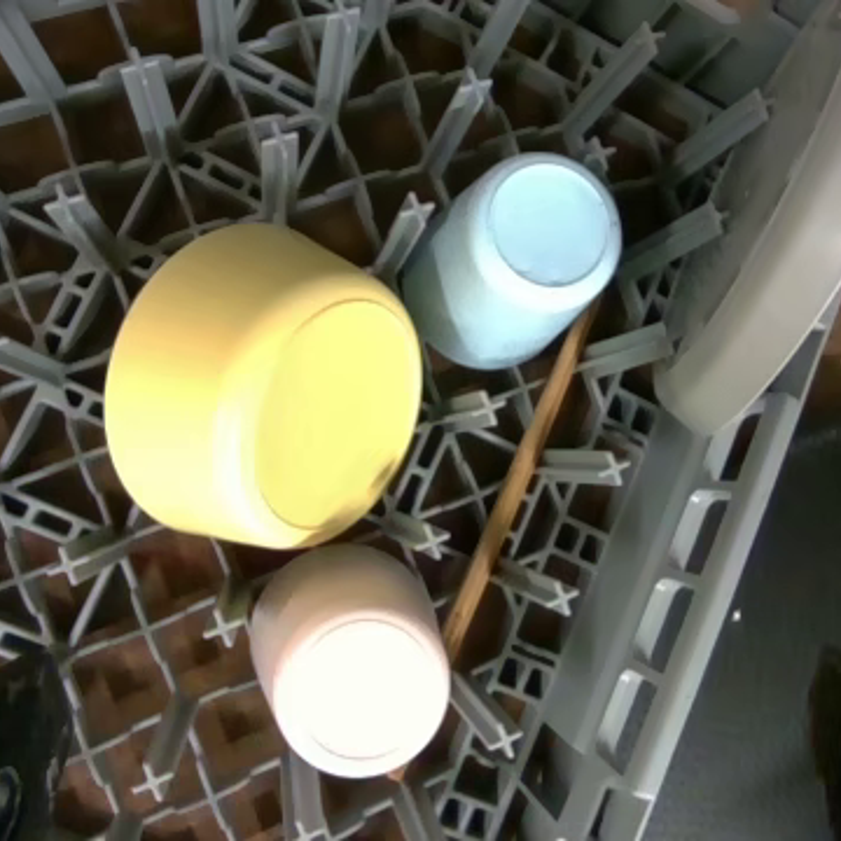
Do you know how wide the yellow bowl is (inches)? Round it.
approximately 4in
